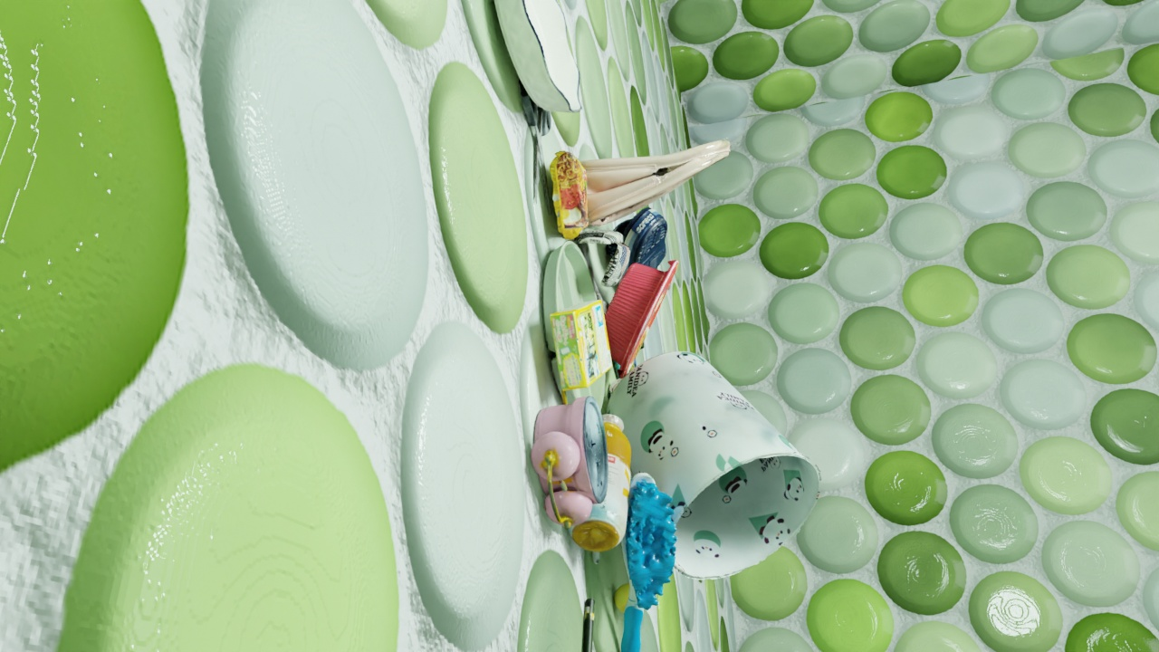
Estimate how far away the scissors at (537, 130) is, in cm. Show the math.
Opposite edges: (522, 85), (535, 199)
True size across the view ≈ 14.4 cm
Apparent size = √((535 - 522)² + (199 - 85)²) = 115 px
Focal length ≈ 830 px
Distance from the camera = focal length × true size / apparent size = 830 × 14.4 / 115 = 103.9 cm
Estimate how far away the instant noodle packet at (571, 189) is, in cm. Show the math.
Opposite edges: (563, 151), (574, 238)
True size across the view ≈ 11.5 cm
Apparent size = √((574 - 563)² + (238 - 151)²) = 88 px
Distance from the camera = focal length × true size / apparent size = 830 × 11.5 / 88 = 108.5 cm
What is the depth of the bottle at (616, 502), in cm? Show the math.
Opposite edges: (621, 419), (585, 550)
True size across the view ≈ 16.5 cm
Apparent size = √((621 - 585)² + (550 - 419)²) = 136 px
Distance from the camera = focal length × true size / apparent size = 830 × 16.5 / 136 = 100.7 cm
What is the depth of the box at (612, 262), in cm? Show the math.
Opposite edges: (585, 231), (618, 283)
True size across the view ≈ 8.8 cm
Apparent size = √((618 - 585)² + (283 - 231)²) = 62 px
Distance from the camera = focal length × true size / apparent size = 830 × 8.8 / 62 = 117.8 cm
